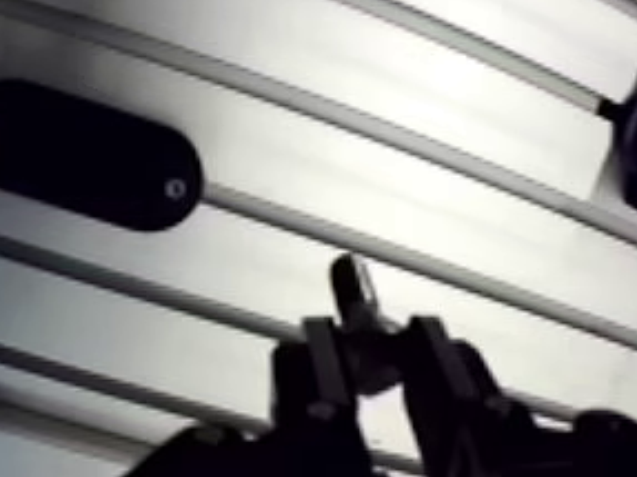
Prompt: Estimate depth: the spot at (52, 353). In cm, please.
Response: 36.5

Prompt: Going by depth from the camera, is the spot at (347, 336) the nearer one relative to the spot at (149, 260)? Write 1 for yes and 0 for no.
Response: 1

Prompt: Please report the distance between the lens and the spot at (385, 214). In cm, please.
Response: 37.6

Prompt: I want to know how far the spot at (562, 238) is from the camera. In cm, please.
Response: 39.8

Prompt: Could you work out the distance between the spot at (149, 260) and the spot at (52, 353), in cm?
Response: 6.2

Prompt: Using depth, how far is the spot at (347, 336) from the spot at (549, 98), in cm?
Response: 23.4

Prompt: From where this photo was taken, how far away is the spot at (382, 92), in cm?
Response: 36.0

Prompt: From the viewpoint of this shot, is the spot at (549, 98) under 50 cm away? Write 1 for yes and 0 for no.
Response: 1

